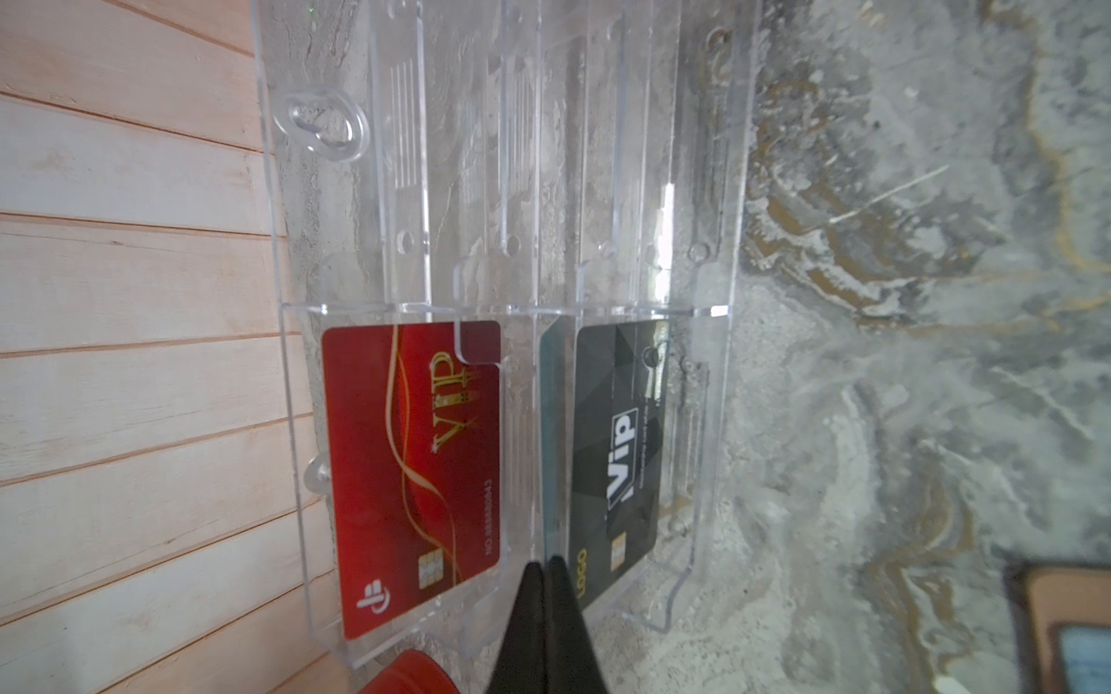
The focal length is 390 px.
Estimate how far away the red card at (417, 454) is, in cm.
9.9
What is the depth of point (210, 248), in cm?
29.2
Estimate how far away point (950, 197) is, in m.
0.101
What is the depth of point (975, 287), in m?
0.100
